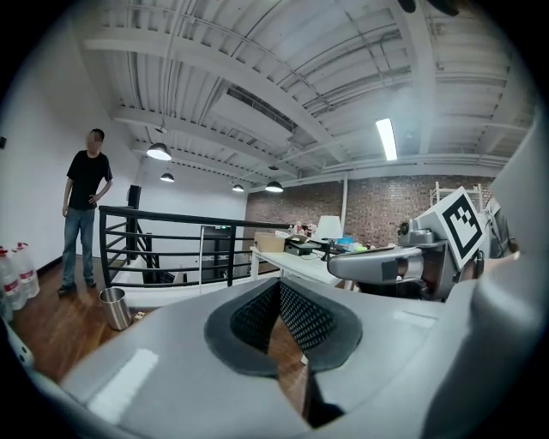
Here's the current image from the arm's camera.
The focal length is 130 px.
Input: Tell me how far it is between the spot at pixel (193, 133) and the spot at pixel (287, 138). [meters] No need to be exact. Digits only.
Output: 2.13
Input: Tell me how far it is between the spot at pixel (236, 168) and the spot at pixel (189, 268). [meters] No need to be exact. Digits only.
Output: 4.70
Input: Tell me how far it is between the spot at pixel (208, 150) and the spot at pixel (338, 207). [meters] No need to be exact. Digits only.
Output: 4.54
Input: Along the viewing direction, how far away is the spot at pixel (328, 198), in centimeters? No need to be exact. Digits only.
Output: 385
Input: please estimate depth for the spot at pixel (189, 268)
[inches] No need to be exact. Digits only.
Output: 48
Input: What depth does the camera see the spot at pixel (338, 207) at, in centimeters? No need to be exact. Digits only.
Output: 357
